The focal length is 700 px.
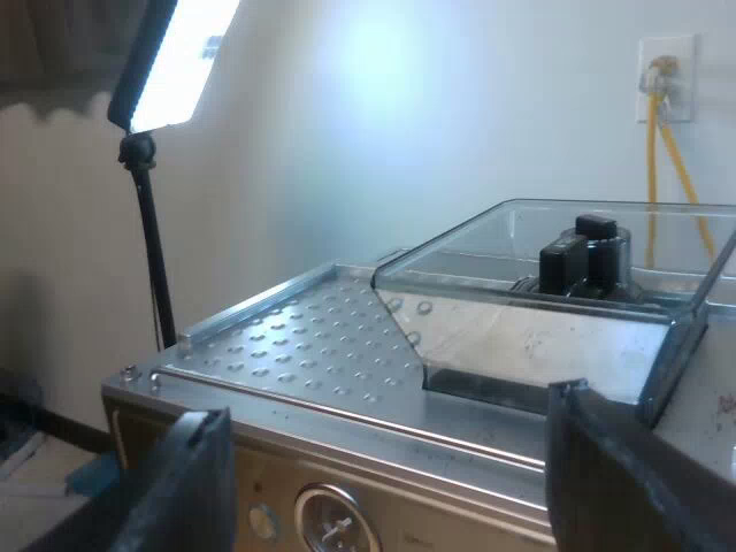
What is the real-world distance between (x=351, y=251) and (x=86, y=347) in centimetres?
112.9

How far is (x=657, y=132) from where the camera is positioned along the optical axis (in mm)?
1012

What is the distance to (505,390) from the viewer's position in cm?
30.5

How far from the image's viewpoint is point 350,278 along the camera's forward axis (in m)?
0.51

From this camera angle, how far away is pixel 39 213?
79.80 inches

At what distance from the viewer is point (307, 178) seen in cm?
140.6

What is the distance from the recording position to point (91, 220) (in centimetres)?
189.7

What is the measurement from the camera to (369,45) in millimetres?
1233

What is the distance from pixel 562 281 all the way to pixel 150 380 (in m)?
0.22

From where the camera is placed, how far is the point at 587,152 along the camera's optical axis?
1.08 metres

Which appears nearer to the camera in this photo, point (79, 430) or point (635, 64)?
point (635, 64)

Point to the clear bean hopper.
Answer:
(552, 288)

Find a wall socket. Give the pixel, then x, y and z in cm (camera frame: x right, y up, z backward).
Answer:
(667,75), at (40.3, 29.8, -98.8)

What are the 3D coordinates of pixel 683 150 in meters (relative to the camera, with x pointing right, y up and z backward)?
(0.437, 0.199, -1.013)

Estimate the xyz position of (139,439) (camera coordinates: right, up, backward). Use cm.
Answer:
(-12.2, -7.7, -36.2)

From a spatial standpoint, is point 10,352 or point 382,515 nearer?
point 382,515

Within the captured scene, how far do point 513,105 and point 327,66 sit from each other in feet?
1.23

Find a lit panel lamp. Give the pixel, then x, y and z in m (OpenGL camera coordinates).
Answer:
[173,69], at (-0.305, 0.327, -1.053)

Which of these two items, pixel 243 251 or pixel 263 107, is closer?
pixel 263 107

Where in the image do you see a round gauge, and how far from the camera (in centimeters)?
(334, 518), 29.9 centimeters

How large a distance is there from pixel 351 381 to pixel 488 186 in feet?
2.92
